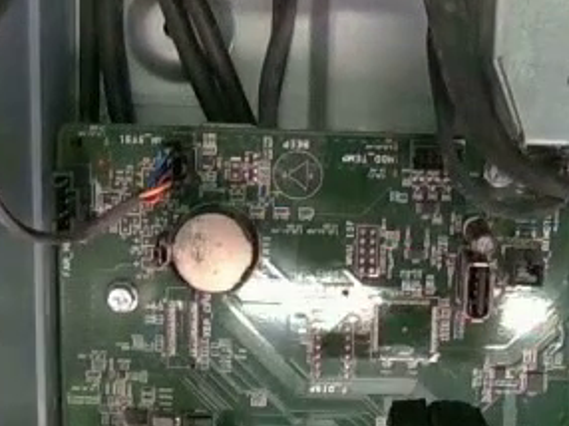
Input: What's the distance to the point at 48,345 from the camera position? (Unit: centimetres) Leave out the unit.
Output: 21.2
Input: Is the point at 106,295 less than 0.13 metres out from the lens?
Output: no
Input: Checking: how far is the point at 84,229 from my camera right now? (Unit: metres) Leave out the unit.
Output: 0.193
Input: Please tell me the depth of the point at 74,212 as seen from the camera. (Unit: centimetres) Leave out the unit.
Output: 20.6
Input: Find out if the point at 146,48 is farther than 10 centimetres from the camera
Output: yes
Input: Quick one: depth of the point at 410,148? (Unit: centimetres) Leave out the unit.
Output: 19.5
